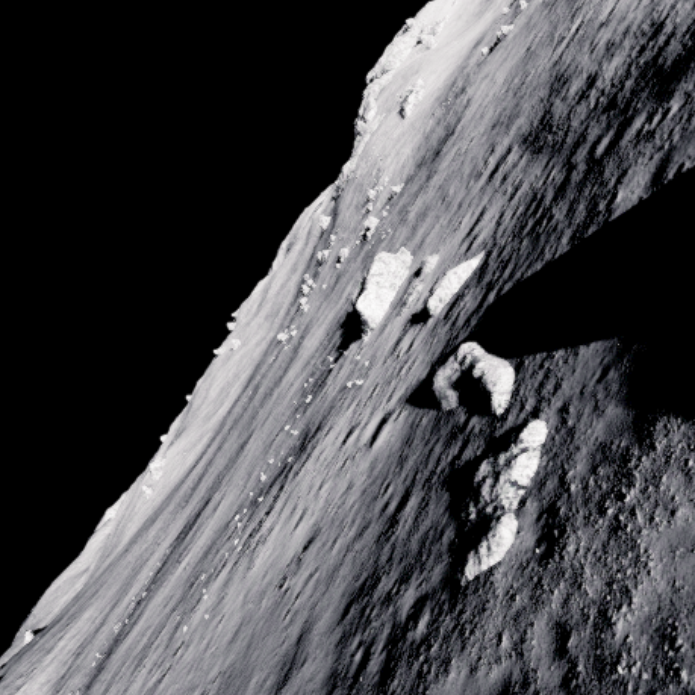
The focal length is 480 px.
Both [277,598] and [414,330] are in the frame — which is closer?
[277,598]

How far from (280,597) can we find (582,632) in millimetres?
12590

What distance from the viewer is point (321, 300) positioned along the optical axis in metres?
69.9

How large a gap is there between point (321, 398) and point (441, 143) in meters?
40.3

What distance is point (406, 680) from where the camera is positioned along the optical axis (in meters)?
7.70

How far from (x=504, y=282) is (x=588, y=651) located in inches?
454

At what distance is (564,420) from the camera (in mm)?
7889

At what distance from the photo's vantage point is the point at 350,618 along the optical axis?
10843 millimetres

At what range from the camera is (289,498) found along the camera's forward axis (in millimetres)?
22108

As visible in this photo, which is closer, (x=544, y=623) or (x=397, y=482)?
(x=544, y=623)

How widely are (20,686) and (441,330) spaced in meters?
71.9

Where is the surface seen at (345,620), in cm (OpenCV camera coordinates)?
(1, 631, 1100)

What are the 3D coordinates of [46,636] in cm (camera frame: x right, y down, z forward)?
(-4433, 4329, 7583)

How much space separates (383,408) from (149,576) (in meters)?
39.8

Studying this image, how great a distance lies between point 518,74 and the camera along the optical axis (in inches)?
1485

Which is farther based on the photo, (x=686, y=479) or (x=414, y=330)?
(x=414, y=330)

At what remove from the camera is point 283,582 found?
16441mm

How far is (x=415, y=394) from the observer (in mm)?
16357

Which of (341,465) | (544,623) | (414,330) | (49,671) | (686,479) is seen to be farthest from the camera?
(49,671)

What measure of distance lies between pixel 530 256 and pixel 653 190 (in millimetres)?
4570

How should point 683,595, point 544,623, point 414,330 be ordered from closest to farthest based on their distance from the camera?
point 683,595
point 544,623
point 414,330

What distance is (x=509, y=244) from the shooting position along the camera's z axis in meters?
16.9

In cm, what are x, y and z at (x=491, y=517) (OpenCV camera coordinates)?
(248, 291, 794)
